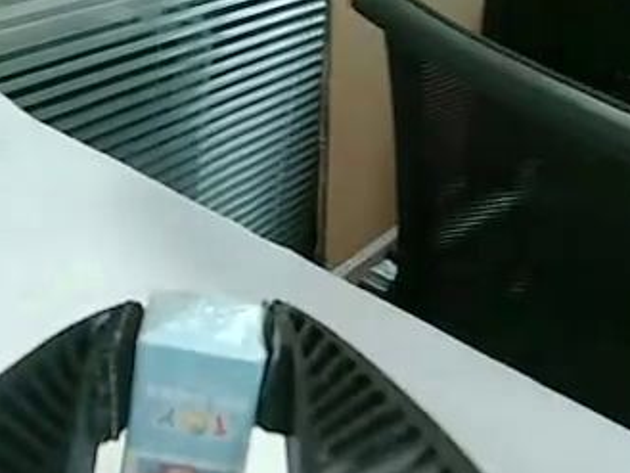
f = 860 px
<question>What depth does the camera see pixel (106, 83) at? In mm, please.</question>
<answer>1010 mm</answer>
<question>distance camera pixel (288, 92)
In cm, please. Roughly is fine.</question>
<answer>134 cm</answer>
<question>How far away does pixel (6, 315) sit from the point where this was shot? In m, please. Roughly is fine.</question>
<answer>0.51 m</answer>
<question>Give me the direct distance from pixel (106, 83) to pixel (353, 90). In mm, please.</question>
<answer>374 mm</answer>
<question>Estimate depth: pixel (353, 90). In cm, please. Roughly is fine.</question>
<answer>123 cm</answer>
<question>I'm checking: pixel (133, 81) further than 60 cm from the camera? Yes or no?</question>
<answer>yes</answer>
